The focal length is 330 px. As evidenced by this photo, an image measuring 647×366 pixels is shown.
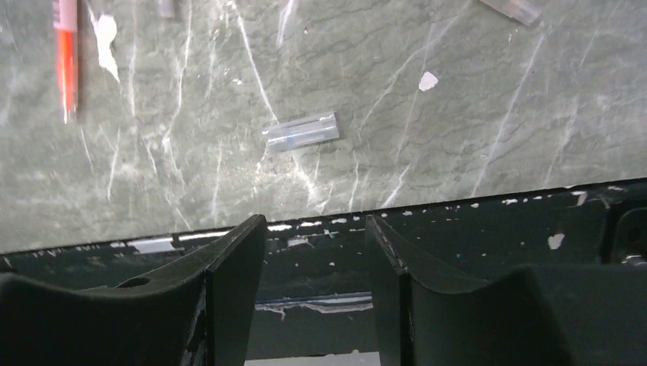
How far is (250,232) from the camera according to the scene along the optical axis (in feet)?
0.391

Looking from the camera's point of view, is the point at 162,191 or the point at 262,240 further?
the point at 162,191

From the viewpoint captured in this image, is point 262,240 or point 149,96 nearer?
point 262,240

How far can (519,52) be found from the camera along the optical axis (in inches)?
6.56

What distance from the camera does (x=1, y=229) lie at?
0.776ft

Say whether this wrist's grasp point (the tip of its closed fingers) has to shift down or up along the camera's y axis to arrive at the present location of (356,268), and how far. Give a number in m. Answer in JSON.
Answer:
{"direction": "down", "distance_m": 0.040}

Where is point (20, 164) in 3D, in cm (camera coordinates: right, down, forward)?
(-20.2, -1.1, 21.4)

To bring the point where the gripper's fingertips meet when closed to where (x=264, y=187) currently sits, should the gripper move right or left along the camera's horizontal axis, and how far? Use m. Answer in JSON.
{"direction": "left", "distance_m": 0.035}

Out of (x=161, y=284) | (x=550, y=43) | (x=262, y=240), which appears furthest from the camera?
(x=550, y=43)

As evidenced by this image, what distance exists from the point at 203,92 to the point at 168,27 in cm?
3.7

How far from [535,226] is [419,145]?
90 millimetres

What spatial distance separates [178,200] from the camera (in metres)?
0.215

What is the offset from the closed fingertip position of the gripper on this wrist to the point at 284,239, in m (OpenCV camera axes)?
(-0.024, 0.020, 0.071)

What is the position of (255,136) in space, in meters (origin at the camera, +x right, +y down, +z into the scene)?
(-0.044, -0.026, 0.195)

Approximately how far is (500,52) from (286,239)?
16.4cm

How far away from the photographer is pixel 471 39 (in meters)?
0.166

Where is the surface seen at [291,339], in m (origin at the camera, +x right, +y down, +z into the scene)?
(-0.029, 0.120, 0.249)

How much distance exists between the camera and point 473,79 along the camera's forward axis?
17.3cm

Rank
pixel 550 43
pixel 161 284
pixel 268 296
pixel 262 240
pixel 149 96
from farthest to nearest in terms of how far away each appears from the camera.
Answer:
pixel 268 296
pixel 149 96
pixel 550 43
pixel 262 240
pixel 161 284

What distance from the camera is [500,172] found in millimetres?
192

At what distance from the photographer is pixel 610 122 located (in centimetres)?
17.6

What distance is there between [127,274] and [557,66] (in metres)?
0.304

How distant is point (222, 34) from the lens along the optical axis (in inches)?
6.85

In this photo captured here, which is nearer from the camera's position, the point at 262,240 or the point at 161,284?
the point at 161,284

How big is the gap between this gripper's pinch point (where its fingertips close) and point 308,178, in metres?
0.057

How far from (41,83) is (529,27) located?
0.270 meters

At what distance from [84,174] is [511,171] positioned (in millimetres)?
266
